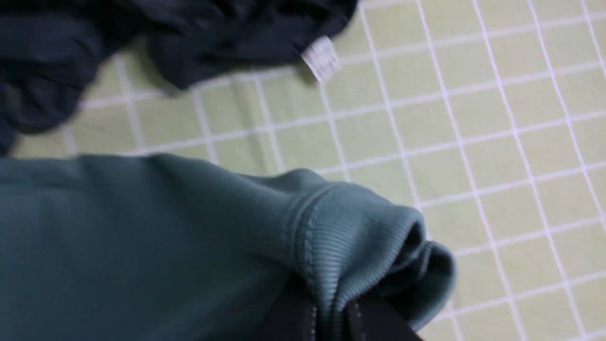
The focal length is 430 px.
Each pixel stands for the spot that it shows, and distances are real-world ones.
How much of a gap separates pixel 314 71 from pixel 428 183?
0.118m

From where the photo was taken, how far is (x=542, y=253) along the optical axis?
0.322 m

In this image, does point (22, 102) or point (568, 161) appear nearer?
point (22, 102)

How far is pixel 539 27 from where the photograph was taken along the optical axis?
0.339 metres

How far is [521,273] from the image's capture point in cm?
31.9

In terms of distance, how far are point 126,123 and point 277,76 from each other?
11.0 centimetres

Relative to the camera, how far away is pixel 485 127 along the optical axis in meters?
0.328

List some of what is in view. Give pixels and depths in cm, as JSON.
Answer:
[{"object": "small white label", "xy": [321, 58], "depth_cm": 31.1}]

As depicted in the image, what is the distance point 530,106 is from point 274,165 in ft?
0.664

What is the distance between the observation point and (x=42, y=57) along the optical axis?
0.881 feet

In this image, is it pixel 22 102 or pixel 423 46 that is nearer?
pixel 22 102

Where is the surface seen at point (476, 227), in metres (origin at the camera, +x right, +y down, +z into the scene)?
(0.122, 0.036, 0.318)

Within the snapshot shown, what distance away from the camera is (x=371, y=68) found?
1.057 ft

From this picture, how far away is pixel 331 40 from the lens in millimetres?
319

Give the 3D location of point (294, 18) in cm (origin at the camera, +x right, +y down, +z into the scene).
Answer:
(-1.2, -11.0, 29.6)

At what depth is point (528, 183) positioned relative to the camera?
32.6cm

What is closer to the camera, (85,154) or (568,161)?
(85,154)

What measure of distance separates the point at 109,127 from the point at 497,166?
0.281 metres
